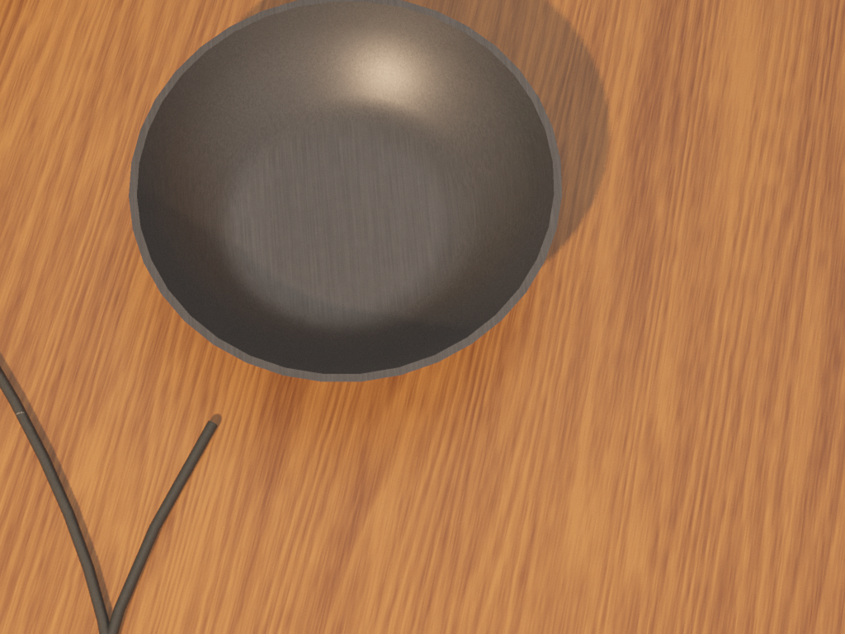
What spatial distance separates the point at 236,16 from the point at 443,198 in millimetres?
122

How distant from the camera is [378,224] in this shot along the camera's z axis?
633 millimetres

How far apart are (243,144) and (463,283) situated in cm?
10.6

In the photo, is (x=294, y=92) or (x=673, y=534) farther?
(x=294, y=92)

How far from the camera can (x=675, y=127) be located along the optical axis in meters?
0.653

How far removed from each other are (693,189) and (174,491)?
9.27 inches

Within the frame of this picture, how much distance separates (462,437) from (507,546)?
45 mm

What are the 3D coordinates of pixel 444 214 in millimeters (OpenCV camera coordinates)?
(9, -40, 635)

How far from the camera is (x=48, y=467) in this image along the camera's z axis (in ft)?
1.955

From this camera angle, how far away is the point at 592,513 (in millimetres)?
593

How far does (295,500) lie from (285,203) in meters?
0.120

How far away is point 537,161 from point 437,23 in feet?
0.226

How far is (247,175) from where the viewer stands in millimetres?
640

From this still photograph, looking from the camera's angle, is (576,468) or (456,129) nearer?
(576,468)

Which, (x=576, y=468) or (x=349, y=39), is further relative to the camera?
(x=349, y=39)

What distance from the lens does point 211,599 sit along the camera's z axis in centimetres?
58.1

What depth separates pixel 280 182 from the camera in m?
0.640

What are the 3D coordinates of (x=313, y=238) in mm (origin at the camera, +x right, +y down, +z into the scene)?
(-42, -31, 631)

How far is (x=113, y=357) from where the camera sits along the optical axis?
0.617 meters

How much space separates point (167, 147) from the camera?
619 millimetres

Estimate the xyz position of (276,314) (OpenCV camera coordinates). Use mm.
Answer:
(-56, -1, 614)
